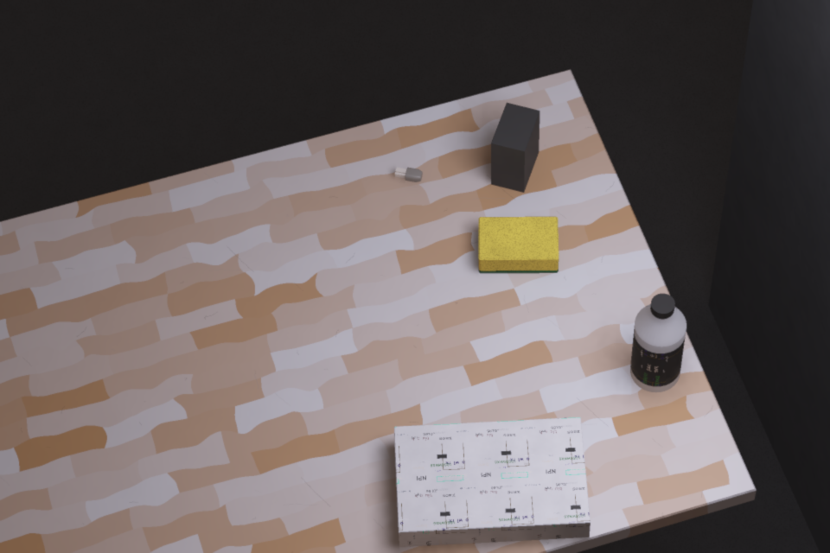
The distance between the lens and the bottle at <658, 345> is two hundred ninety-two centimetres.
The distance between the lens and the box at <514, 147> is three hundred eleven centimetres.
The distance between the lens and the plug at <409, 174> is three hundred twenty centimetres.
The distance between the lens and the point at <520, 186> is three hundred eighteen centimetres.
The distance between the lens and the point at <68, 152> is four hundred twenty-three centimetres.
